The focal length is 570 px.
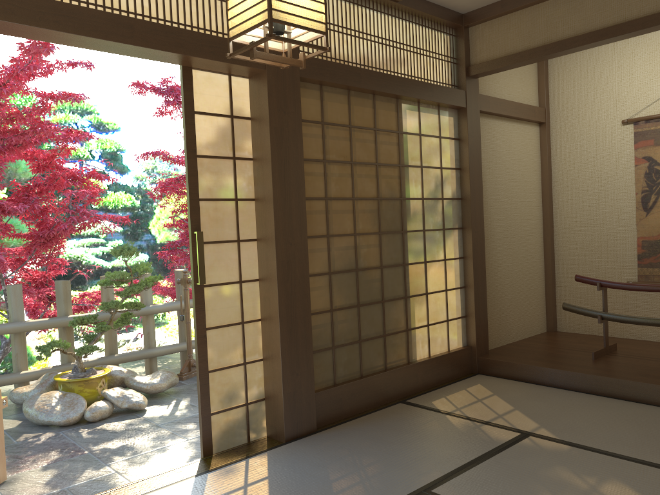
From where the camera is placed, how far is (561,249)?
5691mm

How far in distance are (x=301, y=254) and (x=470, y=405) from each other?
1608 mm

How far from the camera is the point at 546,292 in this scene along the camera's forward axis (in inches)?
227

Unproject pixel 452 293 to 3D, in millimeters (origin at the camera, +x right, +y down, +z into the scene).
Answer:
(1020, 383, 4748)

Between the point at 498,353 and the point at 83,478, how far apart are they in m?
3.32

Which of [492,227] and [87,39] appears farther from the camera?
[492,227]

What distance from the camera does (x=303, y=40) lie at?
1823 mm

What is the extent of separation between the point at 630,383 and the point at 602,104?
2.70 metres

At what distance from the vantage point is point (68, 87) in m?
8.70

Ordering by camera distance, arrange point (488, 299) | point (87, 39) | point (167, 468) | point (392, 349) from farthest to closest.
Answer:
point (488, 299) > point (392, 349) > point (167, 468) > point (87, 39)

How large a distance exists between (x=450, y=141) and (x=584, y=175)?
1.64 metres

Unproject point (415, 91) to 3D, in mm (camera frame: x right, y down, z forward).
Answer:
(643, -1171, 4301)

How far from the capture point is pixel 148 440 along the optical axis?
153 inches

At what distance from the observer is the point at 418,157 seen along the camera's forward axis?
4.46 meters

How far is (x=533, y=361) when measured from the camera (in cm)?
457

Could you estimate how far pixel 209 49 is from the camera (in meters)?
3.12

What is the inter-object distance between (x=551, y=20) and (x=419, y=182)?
5.00 ft

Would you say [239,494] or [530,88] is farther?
[530,88]

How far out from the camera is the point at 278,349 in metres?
3.44

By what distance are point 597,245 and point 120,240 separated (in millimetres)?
6956

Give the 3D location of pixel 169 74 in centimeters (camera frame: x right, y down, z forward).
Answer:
(-267, -287, 949)

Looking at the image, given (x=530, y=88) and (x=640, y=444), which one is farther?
(x=530, y=88)

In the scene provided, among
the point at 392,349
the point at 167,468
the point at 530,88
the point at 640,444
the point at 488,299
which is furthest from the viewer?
the point at 530,88
